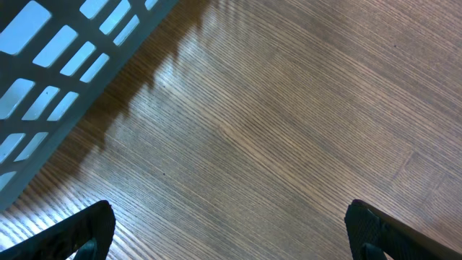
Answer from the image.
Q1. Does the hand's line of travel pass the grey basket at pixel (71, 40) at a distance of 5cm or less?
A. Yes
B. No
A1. B.

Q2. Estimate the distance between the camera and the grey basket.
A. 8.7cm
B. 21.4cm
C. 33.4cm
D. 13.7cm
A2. D.

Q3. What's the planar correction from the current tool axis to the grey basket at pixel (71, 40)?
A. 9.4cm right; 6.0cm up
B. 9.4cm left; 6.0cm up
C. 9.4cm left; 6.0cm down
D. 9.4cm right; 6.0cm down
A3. B.

